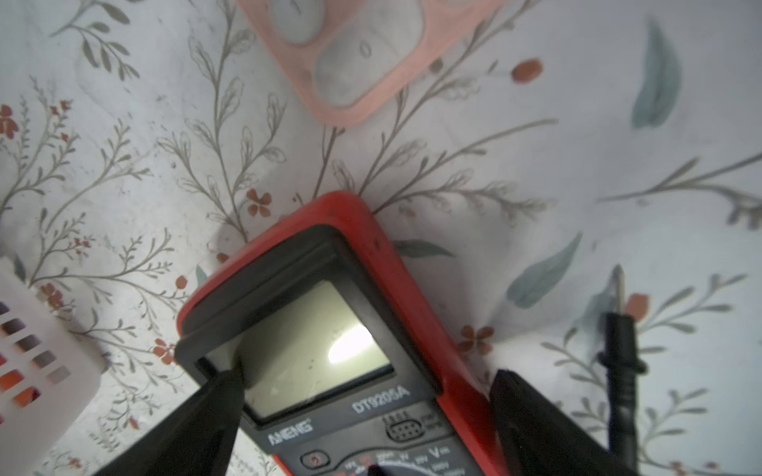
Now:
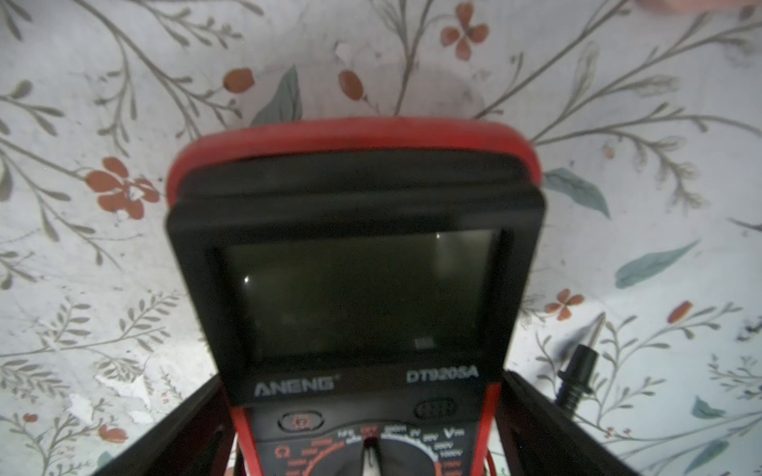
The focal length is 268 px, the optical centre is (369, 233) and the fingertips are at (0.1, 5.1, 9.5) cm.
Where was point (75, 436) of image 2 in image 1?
out of view
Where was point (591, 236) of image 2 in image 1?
[450, 275]
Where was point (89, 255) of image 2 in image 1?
[171, 389]
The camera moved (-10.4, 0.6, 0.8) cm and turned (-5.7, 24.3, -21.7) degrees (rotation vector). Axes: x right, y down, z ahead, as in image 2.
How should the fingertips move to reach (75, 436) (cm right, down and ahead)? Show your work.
Match in image 1: out of view, so can't triangulate
Depth ≈ 12.6 cm
Right of the camera ≈ -13.9 cm
Down from the camera ≈ 9.0 cm
From the fingertips = (right, down, depth) - fingertips = (-13.9, 9.0, 12.6) - (0.1, 5.1, 9.5) = (-14.0, 3.9, 3.1) cm
Is that point where the fingertips would close? no
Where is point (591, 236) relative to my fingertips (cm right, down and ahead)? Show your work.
Match in image 1: (450, 275)
Lens distortion: small
Corrected for the turn = (450, 275) rotated by (5.7, -24.3, 21.7) degrees = (321, 252)
Shift in x = 321 - 591 = -270 px
Pixels from centre = 321 - 369 = -48 px
Depth = (focal length * move right - pixels from centre * move ahead) / shift = (268 * (-10.4) - (-48) * 0.8) / (-270) = (-2787.2 - (-38.4)) / (-270) = -2748.8 / (-270) = 10.2 cm
Right of the camera = (x - centre x) * depth / focal length = (591 - 369) * 10.2 / 268 = 8.4 cm
Down from the camera = (y - centre y) * depth / focal length = (236 - 233) * 10.2 / 268 = 0.1 cm
From the fingertips = (right, down, depth) - fingertips = (8.4, 0.1, 10.2) - (0.1, 5.1, 9.5) = (8.3, -5.0, 0.7) cm
Is that point where the fingertips would close? no
